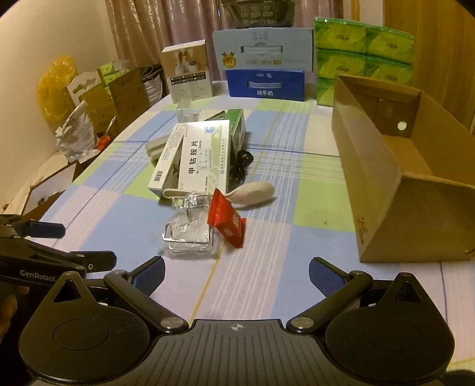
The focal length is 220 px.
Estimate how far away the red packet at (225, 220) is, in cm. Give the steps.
True span ≈ 3.1 cm
Edge pixels: (216, 229), (236, 211)
Span in pixels = √((236 - 216)² + (229 - 211)²) = 27 px
Depth = focal length × true span / span in pixels = 220 × 3.1 / 27 = 25.3 cm
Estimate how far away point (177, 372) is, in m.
0.038
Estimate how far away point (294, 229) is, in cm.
27.2
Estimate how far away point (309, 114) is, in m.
0.495
